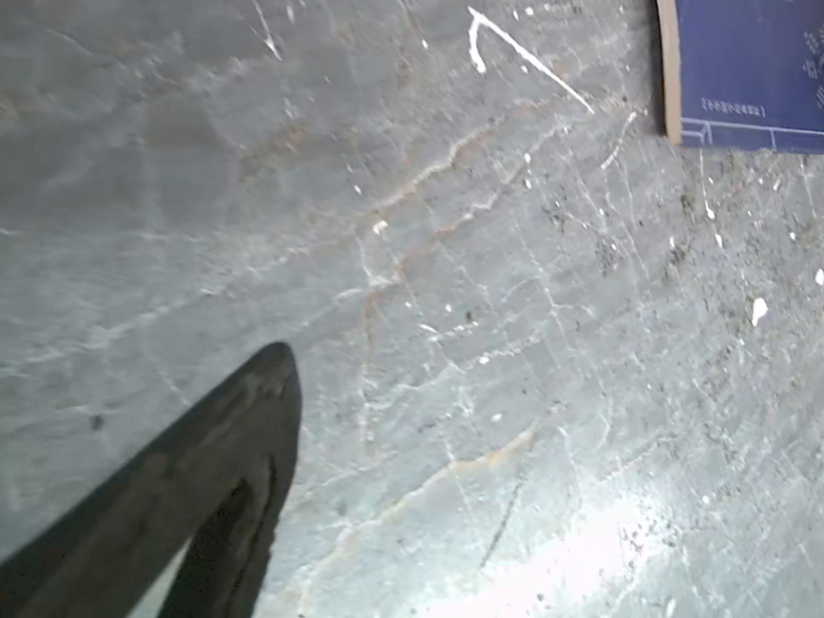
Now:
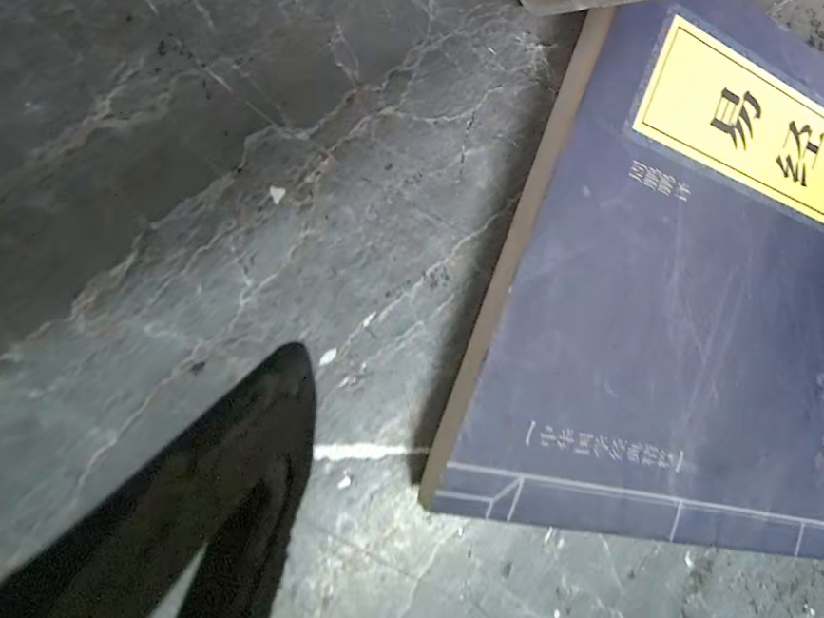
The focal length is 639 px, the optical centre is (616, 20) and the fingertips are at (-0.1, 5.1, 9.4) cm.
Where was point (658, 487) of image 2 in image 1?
[761, 124]
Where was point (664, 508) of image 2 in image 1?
[766, 134]
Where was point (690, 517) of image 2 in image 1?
[778, 137]
